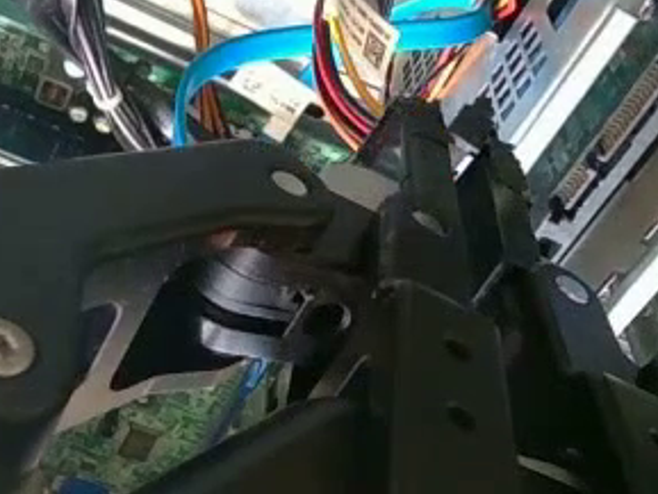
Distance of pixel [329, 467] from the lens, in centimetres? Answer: 7.9 centimetres
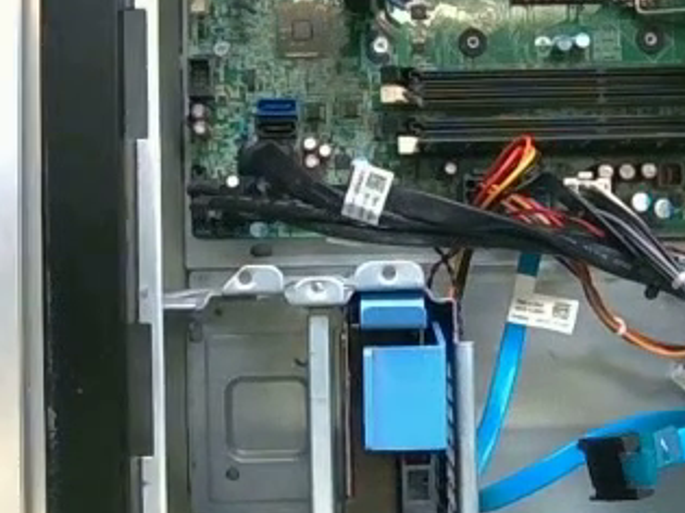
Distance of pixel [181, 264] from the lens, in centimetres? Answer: 35.0 centimetres
